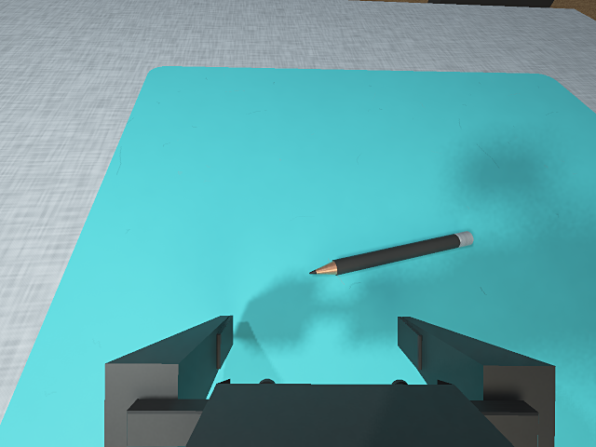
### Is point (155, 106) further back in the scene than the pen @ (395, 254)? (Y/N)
Y.

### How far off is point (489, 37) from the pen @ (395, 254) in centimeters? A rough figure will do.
~43cm

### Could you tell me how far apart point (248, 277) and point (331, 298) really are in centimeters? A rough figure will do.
About 5cm.

